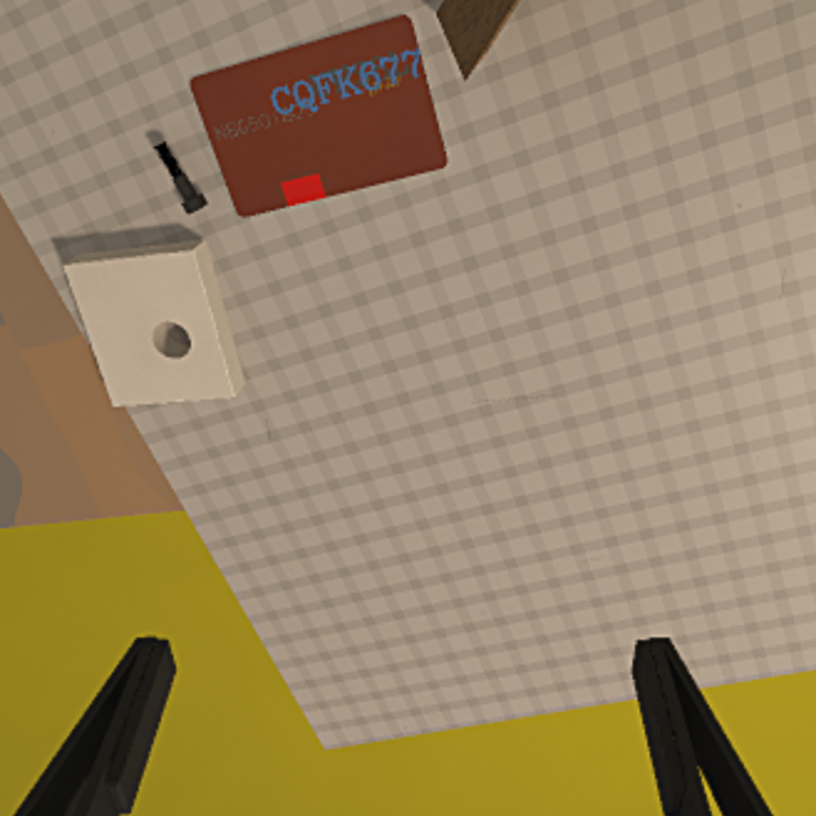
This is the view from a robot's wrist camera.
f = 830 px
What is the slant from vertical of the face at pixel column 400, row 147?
Approx. 90°
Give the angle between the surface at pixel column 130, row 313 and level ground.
Approx. 0°
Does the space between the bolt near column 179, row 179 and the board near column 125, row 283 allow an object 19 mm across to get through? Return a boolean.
False
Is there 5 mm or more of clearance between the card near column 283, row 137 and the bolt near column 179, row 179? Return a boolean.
True
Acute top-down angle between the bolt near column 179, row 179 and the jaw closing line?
Approx. 65°
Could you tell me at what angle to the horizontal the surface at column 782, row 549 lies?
Approx. 0°
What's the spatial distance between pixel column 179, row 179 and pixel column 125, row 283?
Approx. 49 mm
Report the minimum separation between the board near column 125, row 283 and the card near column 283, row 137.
Approx. 18 mm
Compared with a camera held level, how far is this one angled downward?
Approx. 60°
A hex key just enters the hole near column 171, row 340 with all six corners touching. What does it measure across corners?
Approx. 17 mm
